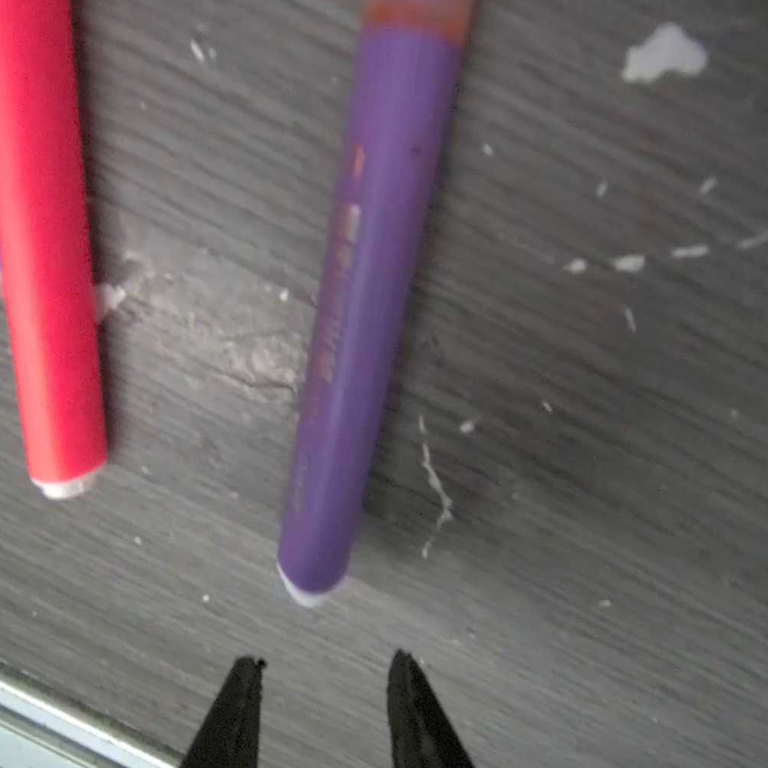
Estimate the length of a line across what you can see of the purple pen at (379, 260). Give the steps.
Real size ~ 1.5 cm
Edge pixels: (326, 249), (416, 269)
Size in the image = sqrt((416 - 326)**2 + (269 - 249)**2) = 92 px
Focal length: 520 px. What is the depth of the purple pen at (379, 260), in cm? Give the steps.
Depth = focal length * real size / size in the image = 520 * 1.5 / 92 = 8.5 cm
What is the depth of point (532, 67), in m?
0.080
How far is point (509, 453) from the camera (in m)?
0.103
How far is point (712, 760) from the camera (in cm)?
12.2
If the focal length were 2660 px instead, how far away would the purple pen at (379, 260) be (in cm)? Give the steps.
Depth = focal length * real size / size in the image = 2660 * 1.5 / 92 = 43.4 cm
